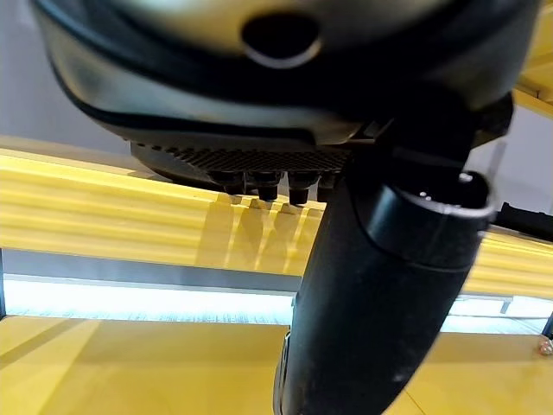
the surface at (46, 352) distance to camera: 17.6 inches
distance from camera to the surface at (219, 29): 1.8 inches
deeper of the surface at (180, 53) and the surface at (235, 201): the surface at (235, 201)
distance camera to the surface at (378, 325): 2.8 inches
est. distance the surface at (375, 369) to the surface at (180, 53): 3.5 inches
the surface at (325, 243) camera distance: 2.9 inches
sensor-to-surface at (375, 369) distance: 2.9 inches
